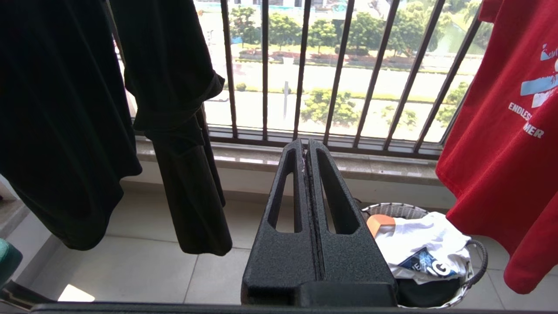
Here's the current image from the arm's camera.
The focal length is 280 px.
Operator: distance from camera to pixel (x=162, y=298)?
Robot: 39.2 inches
